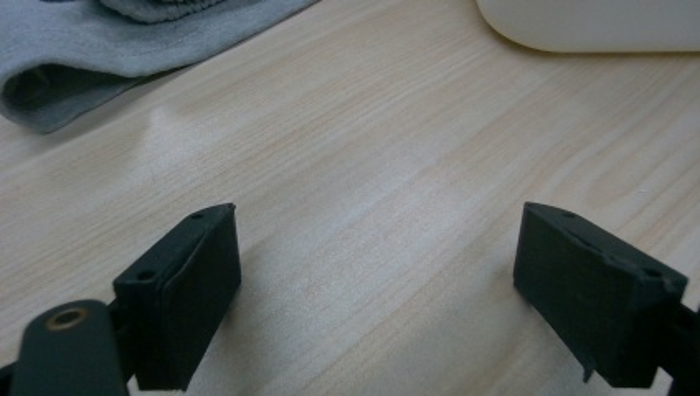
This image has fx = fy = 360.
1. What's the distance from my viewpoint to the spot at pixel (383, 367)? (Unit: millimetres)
93 millimetres
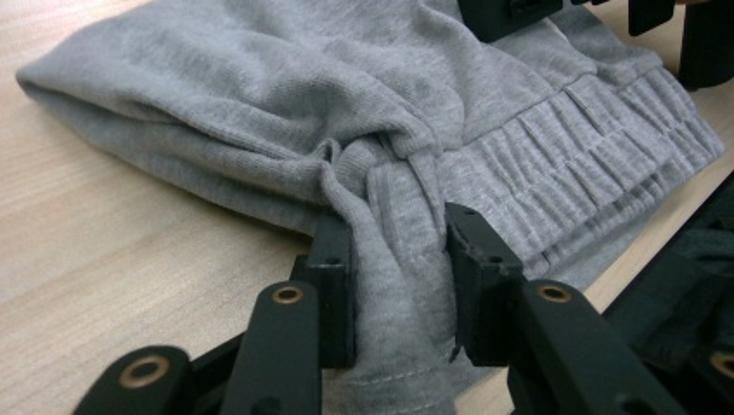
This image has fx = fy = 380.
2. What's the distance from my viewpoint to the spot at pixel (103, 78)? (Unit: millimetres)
113 millimetres
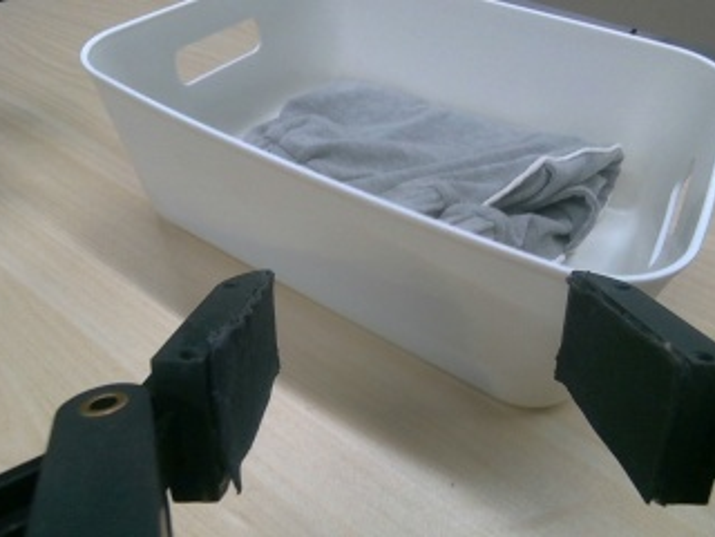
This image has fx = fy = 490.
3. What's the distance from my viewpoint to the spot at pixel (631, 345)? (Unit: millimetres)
74 millimetres
